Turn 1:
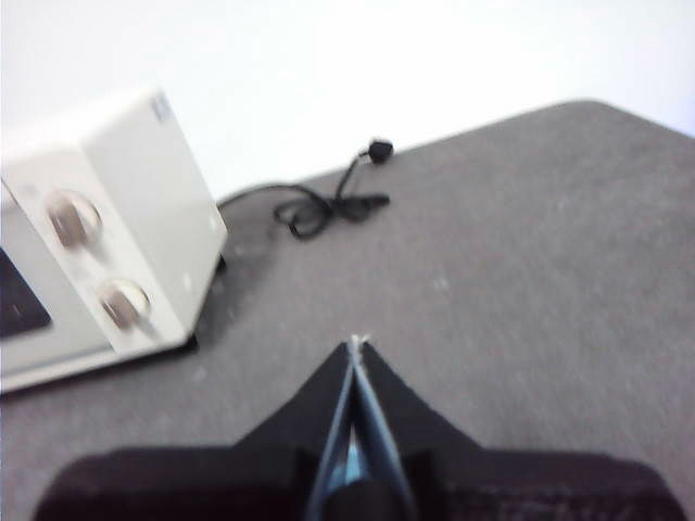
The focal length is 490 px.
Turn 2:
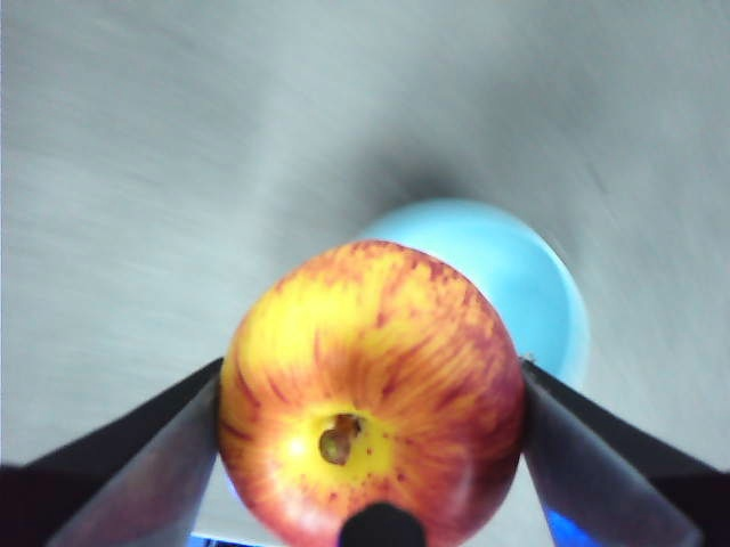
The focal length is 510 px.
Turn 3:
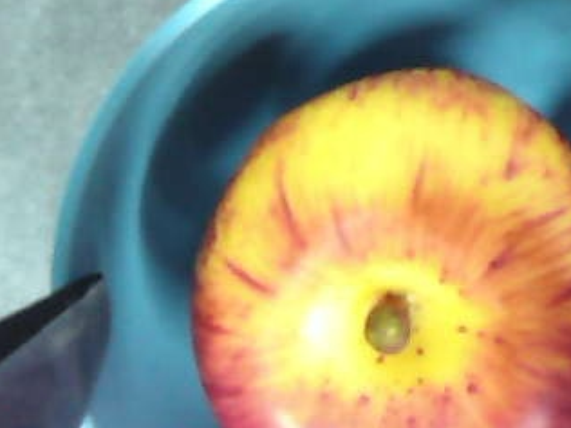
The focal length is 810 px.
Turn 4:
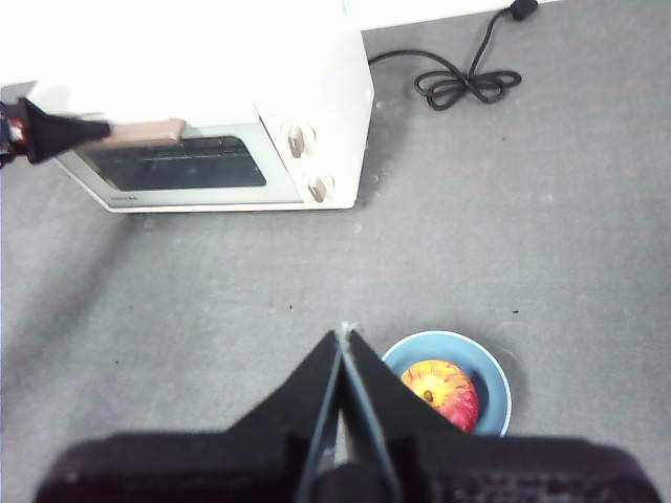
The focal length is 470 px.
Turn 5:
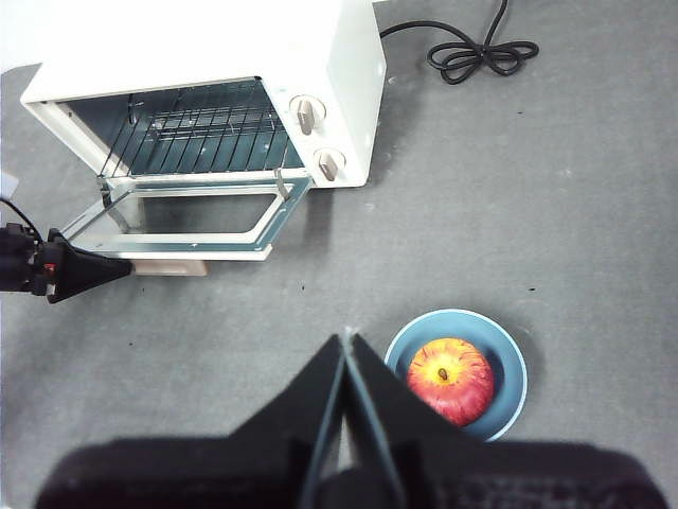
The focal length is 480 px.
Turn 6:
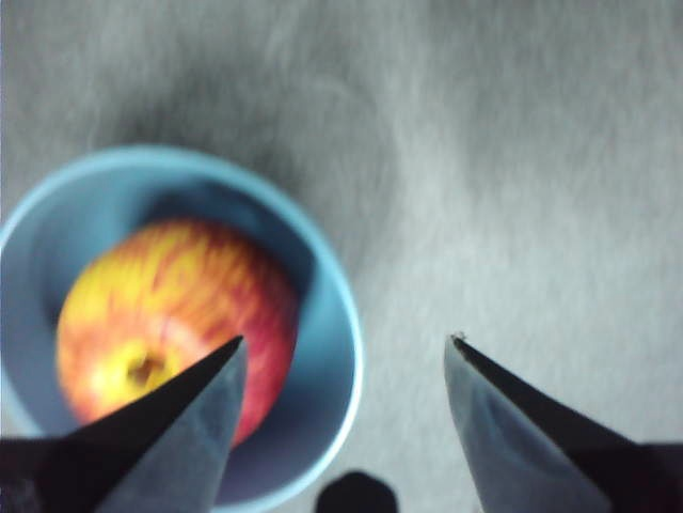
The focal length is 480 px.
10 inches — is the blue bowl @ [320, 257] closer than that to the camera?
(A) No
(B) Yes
B
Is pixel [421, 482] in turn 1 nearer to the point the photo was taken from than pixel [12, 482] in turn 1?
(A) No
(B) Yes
B
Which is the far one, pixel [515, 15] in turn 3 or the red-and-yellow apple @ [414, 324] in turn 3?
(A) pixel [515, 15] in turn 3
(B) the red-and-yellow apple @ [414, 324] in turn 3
A
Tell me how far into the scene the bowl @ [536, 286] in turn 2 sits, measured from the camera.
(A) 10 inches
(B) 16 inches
A
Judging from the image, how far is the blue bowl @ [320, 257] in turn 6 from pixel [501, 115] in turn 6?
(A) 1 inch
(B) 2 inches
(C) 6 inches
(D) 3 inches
D
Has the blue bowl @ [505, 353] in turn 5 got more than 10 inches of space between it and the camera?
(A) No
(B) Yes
B
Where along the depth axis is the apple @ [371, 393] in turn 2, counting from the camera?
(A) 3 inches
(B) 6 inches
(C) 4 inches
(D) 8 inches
C
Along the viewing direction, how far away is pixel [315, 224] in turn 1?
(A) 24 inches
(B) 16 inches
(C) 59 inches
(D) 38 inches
A
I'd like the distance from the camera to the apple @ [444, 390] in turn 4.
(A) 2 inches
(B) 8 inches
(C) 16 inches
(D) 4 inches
C
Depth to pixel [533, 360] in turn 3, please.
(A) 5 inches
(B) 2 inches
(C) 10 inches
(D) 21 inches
A
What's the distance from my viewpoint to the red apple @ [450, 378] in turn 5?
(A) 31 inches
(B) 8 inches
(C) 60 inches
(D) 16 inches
D
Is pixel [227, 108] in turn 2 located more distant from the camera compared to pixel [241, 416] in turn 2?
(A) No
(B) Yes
B
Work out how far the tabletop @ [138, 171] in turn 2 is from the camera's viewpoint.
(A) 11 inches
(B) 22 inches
A
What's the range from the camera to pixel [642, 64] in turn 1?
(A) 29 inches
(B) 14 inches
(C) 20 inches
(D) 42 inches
A
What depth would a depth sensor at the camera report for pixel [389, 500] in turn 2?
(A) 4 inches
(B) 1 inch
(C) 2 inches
A
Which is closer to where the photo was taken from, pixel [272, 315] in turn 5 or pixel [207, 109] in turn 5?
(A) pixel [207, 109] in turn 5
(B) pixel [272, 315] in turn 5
B
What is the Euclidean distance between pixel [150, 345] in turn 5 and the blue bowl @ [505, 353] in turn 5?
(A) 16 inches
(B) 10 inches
A
